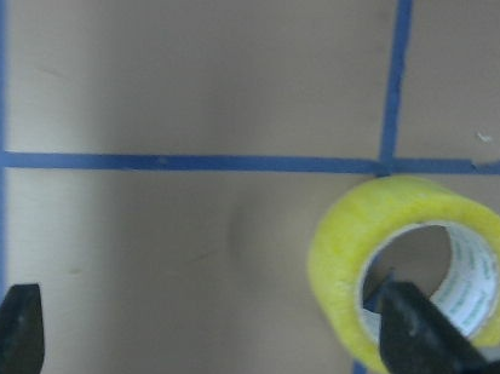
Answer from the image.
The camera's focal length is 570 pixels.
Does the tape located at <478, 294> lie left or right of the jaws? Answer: right
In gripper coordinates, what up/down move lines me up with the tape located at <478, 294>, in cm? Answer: down 7.4
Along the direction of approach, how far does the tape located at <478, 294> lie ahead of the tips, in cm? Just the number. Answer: 16.6
